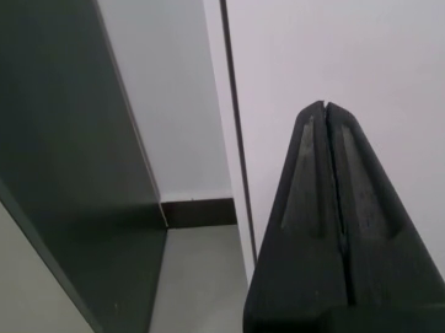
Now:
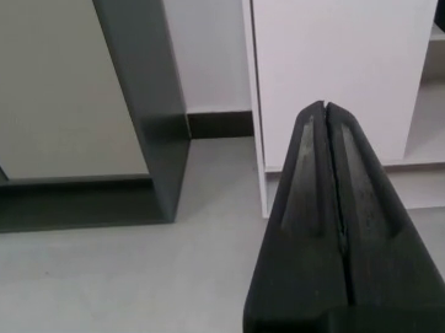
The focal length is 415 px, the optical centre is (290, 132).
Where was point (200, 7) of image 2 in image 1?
[172, 80]
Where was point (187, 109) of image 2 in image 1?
[161, 197]
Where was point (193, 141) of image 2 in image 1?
[171, 232]
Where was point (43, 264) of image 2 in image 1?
out of view
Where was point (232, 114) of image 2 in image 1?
[220, 201]
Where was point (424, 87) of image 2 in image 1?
out of view
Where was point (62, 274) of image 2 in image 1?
out of view
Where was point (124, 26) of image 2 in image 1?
[35, 155]
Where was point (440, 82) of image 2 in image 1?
out of view
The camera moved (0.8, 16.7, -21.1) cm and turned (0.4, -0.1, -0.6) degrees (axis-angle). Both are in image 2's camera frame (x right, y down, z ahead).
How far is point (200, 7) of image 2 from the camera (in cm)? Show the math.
Same point in image 1: (172, 80)
Lens distortion: small
Corrected for the turn = (172, 80) rotated by (-0.4, 0.1, 0.6) degrees = (173, 82)
Shift in y = 82 - 7 = 75 px
Pixels from centre = 82 - 132 = -50 px
Depth = (focal length * move down - pixels from centre * move ahead) / shift = (415 * 16.7 - (-50) * (-21.1)) / 75 = (6930.5 - 1055) / 75 = 5875.5 / 75 = 78.3 cm
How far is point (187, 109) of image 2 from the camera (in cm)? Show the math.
Same point in image 1: (161, 197)
Lens distortion: small
Corrected for the turn = (161, 197) rotated by (-0.4, 0.1, 0.6) degrees = (161, 199)
Shift in y = 199 - 109 = 90 px
Pixels from centre = 199 - 132 = 67 px
Depth = (focal length * move down - pixels from centre * move ahead) / shift = (415 * 16.7 - 67 * (-21.1)) / 90 = (6930.5 - (-1413.7)) / 90 = 8344.2 / 90 = 92.7 cm
